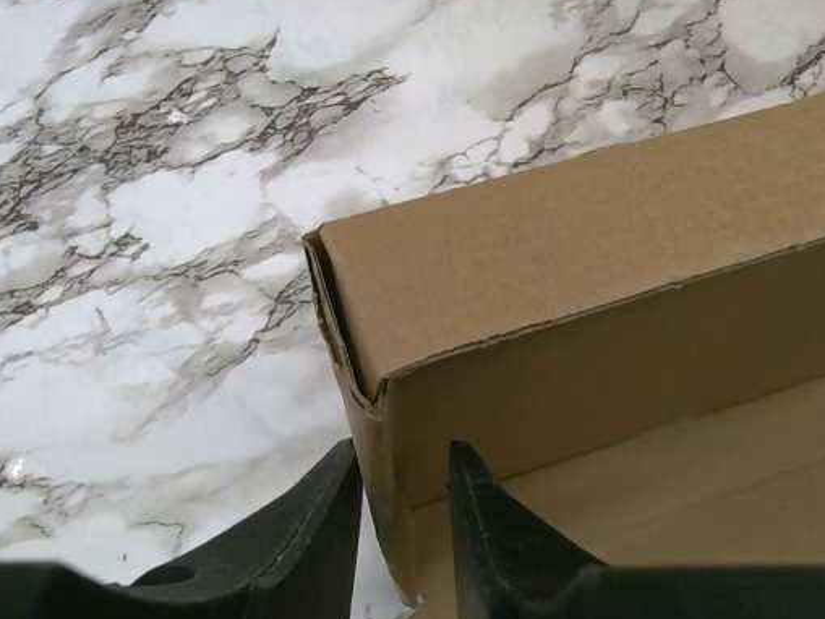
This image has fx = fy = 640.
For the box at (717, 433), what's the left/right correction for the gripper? 10.3 cm to the right
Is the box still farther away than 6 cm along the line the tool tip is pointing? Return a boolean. false
